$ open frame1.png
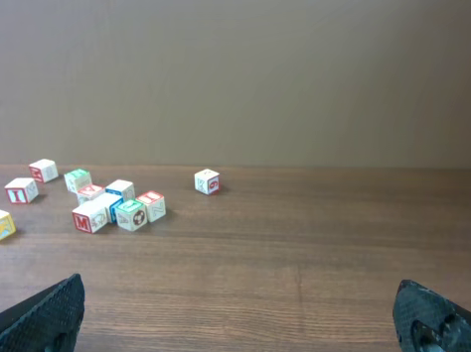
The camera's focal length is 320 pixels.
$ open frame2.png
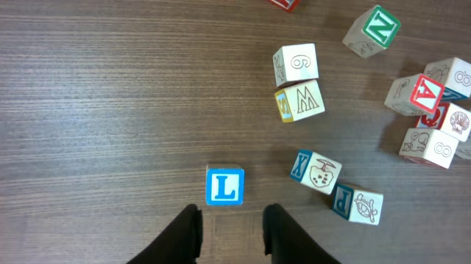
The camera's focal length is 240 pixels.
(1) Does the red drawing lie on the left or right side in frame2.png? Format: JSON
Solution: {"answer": "right"}
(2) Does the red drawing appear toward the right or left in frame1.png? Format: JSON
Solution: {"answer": "left"}
